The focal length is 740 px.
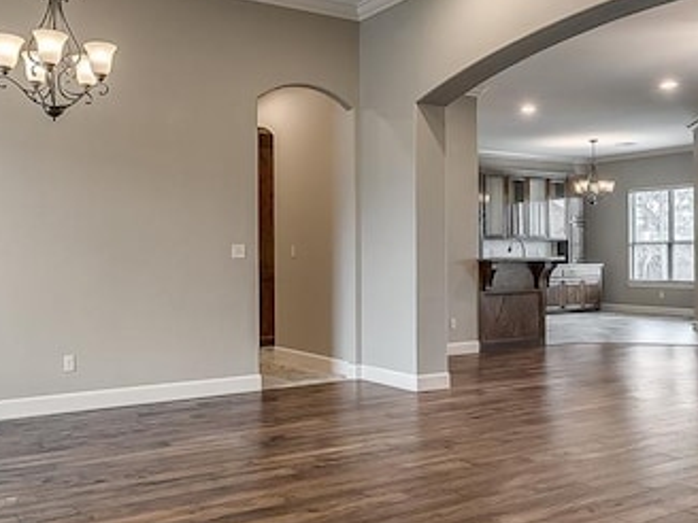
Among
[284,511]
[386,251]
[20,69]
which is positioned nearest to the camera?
[284,511]

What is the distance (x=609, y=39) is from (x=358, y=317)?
351cm

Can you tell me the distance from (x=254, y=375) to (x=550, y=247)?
1003cm

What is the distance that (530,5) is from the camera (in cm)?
483

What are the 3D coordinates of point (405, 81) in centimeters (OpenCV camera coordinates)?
(47, -151, 612)

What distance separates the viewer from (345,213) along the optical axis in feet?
22.3

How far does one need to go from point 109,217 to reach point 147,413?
4.76 feet

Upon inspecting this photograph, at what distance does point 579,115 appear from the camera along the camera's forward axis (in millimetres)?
10744

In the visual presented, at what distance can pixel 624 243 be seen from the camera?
15.0m

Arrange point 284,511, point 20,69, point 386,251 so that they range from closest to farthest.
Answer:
point 284,511
point 20,69
point 386,251

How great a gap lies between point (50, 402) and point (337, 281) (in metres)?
2.71

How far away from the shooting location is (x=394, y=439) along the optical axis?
4.69 metres

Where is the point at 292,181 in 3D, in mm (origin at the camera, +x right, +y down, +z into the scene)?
(-591, -839, 7620)

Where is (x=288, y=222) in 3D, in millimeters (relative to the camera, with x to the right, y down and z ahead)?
(-641, -424, 7715)

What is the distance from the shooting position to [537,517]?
3.38m

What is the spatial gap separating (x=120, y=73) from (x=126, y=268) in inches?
58.1

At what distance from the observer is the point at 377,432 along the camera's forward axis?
4.84 m

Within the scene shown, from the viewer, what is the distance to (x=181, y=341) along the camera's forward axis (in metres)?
5.79

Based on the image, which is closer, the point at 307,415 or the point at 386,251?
the point at 307,415

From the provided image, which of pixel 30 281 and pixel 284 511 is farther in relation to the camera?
pixel 30 281

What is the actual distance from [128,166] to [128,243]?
579mm

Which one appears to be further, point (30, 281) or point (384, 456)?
point (30, 281)

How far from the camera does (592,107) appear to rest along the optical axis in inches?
399
